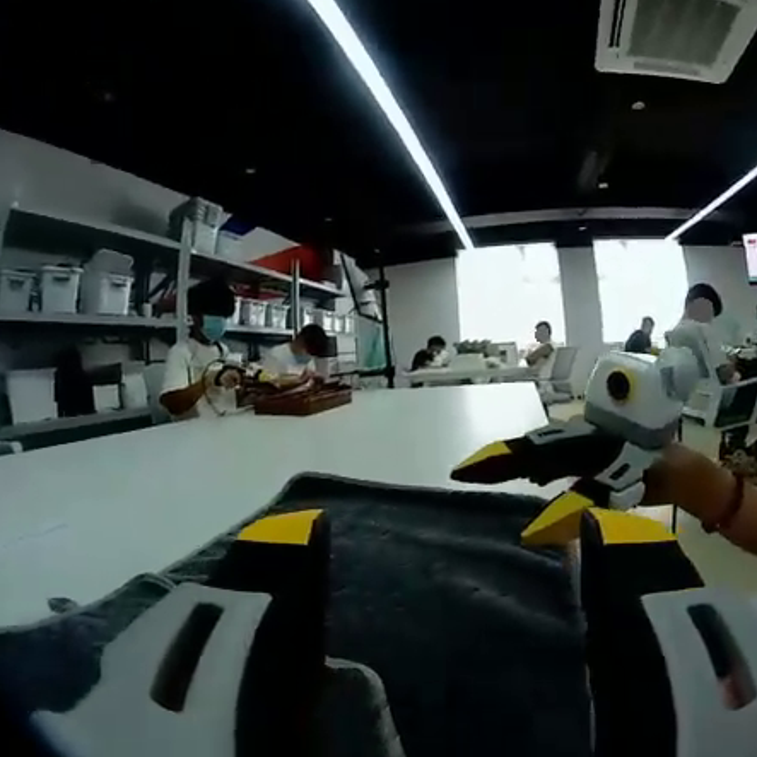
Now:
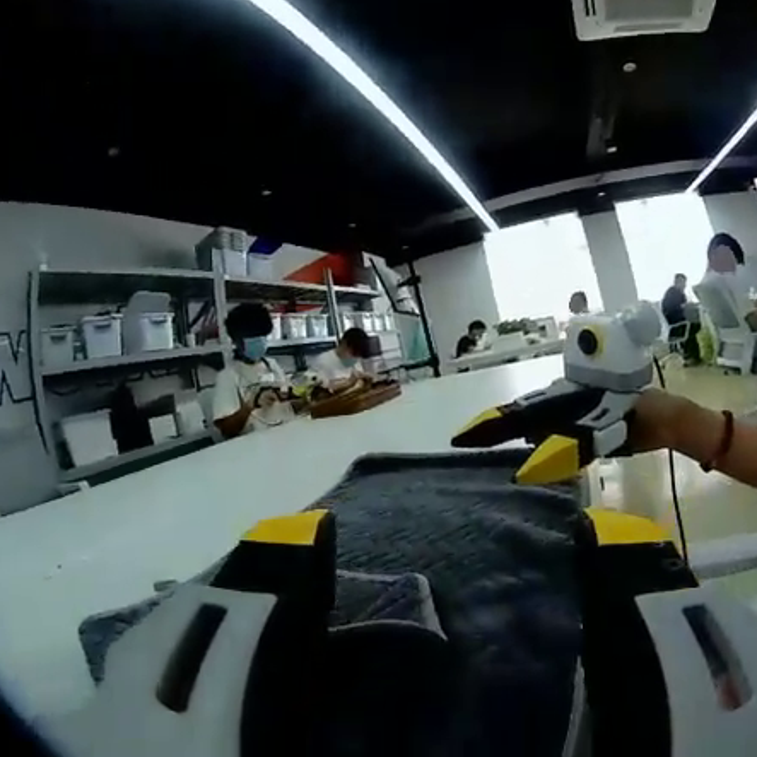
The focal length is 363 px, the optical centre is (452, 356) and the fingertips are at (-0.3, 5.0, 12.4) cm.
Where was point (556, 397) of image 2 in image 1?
[571, 437]
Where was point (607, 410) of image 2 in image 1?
[627, 467]
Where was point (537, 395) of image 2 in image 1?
[551, 432]
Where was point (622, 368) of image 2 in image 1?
[653, 421]
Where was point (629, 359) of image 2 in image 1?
[661, 412]
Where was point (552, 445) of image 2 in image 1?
[565, 504]
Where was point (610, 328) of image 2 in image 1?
[645, 375]
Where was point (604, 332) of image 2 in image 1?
[637, 377]
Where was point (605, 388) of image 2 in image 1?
[627, 439]
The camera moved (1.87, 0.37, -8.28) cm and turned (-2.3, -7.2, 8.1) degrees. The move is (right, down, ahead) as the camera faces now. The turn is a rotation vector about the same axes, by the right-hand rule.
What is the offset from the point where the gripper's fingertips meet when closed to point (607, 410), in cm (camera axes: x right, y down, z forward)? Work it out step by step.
Match in image 1: (627, 467)
Lens distortion: too large to triangulate
Depth ≈ 26.5 cm
Right of the camera ≈ 12.3 cm
Down from the camera ≈ 4.3 cm
Offset = (right, down, depth) − fingertips = (12.3, 4.3, 26.5) − (-0.3, 5.0, 12.4) = (12.6, -0.7, 14.1) cm
Between the fingers? no
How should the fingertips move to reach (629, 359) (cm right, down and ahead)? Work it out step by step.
Match in image 1: (661, 412)
Lens distortion: too large to triangulate
Depth ≈ 27.5 cm
Right of the camera ≈ 14.7 cm
Down from the camera ≈ 0.3 cm
Offset = (right, down, depth) − fingertips = (14.7, 0.3, 27.5) − (-0.3, 5.0, 12.4) = (15.0, -4.7, 15.1) cm
Between the fingers? no
